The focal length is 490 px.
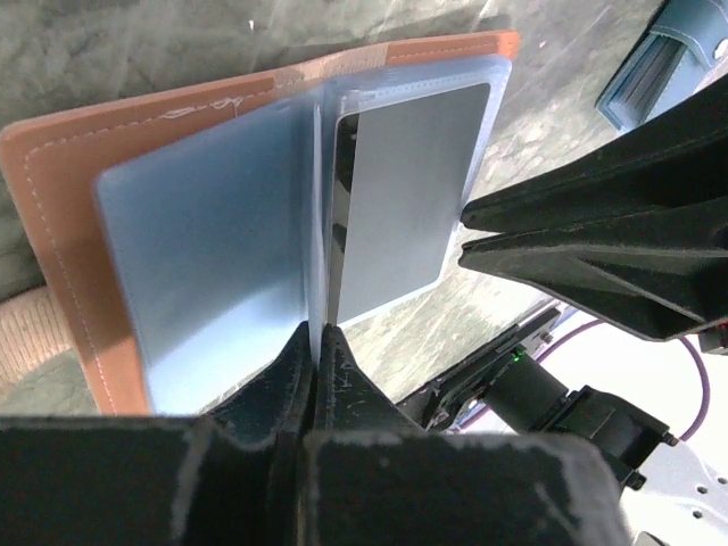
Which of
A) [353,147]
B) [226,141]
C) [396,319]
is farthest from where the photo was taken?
[396,319]

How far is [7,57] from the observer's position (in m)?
0.082

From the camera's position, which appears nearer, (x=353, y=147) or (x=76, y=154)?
(x=76, y=154)

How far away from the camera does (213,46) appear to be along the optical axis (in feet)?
0.349

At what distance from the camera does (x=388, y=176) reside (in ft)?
0.499

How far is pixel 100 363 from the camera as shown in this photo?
12.2 cm

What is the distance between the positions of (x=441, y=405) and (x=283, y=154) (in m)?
0.334

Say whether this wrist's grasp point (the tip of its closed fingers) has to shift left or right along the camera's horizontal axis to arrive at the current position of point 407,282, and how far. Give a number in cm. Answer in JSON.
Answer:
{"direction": "right", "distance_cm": 3.0}

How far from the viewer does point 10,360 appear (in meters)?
0.115

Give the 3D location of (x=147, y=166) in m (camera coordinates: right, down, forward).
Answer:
(-0.046, -0.022, 0.101)

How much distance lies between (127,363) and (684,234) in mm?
153

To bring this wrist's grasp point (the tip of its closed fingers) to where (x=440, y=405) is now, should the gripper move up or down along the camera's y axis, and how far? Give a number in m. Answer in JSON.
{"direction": "down", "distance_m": 0.093}

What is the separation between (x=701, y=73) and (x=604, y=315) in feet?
0.586

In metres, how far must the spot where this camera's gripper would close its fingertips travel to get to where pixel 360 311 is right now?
0.040

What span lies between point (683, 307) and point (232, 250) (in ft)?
0.467

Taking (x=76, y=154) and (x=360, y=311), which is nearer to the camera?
(x=76, y=154)

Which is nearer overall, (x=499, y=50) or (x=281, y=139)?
(x=281, y=139)

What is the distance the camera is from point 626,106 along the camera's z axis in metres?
0.267

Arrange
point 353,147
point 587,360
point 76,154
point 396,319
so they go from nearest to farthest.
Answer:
point 76,154 < point 353,147 < point 396,319 < point 587,360

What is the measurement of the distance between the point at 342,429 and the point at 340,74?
3.83 inches

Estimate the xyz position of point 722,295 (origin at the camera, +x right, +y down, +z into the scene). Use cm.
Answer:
(11.1, 0.7, 15.5)

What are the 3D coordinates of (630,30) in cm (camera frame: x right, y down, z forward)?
(13.0, -11.9, 24.5)

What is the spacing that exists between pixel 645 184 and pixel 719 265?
3.4 cm

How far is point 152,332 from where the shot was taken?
12.6 cm

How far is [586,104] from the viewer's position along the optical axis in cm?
26.3

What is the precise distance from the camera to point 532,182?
16.9 centimetres

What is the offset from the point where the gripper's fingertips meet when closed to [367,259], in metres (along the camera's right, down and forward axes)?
(0.014, -0.023, 0.022)
